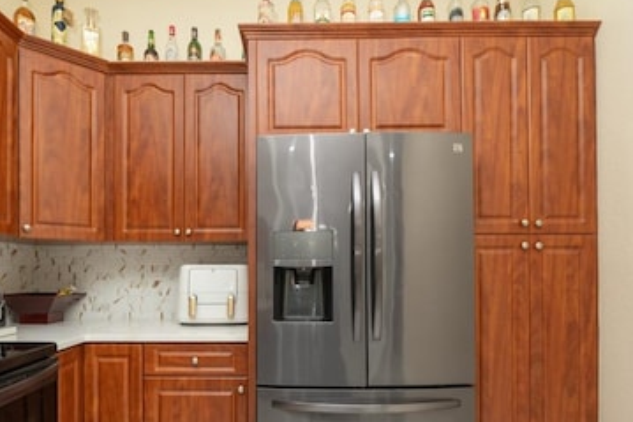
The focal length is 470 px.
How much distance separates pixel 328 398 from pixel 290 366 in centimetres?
21

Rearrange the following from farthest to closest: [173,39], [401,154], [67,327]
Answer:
[173,39], [67,327], [401,154]

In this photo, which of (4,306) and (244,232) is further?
(244,232)

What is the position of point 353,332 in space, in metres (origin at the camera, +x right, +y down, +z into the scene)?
(0.15, 0.51, 1.91)

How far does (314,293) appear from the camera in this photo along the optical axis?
2.00 metres

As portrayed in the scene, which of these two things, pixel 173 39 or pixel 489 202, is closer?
pixel 489 202

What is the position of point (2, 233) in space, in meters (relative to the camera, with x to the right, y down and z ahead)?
(-1.40, 0.11, 2.04)

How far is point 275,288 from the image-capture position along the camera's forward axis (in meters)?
1.97

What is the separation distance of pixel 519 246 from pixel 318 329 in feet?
3.29

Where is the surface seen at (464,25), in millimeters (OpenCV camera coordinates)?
(658, -815, 2277)

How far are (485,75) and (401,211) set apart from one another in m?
0.79

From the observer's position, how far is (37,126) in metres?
2.27

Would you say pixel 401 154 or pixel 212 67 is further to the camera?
pixel 212 67

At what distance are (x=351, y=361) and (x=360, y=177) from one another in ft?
2.48

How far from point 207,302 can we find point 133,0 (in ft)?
6.28

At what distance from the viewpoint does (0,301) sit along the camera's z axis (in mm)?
1984

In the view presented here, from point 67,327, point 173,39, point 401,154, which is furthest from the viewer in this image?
point 173,39

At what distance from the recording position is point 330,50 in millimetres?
2259

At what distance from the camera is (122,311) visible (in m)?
2.77

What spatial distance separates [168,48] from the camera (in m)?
2.81

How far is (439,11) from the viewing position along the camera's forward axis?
10.1 feet

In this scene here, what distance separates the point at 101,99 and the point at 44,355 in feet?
4.64

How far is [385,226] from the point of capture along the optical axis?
1.97 metres
